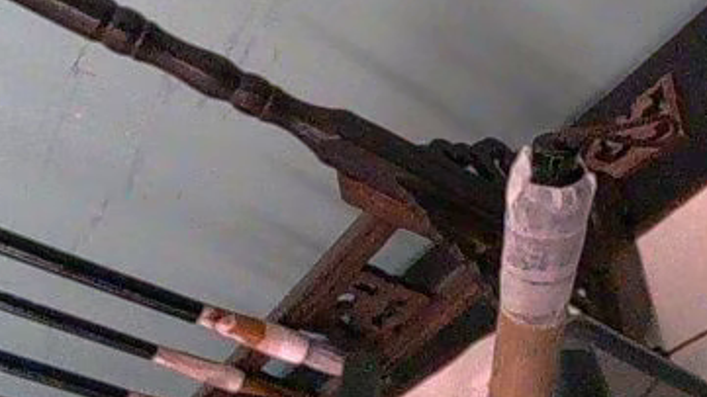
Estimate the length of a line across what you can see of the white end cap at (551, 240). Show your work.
Actual size ≈ 1.5 cm
Endpoints: (503, 230), (582, 247)
Size in the image = √((582 - 503)² + (247 - 230)²) = 81 px
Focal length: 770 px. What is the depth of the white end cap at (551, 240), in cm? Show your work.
Depth = focal length · actual size / size in the image = 770 · 1.5 / 81 = 14.3 cm
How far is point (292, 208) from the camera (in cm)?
45.7
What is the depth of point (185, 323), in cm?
54.5
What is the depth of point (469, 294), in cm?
29.4
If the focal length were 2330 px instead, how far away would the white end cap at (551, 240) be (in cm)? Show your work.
Depth = focal length · actual size / size in the image = 2330 · 1.5 / 81 = 43.1 cm
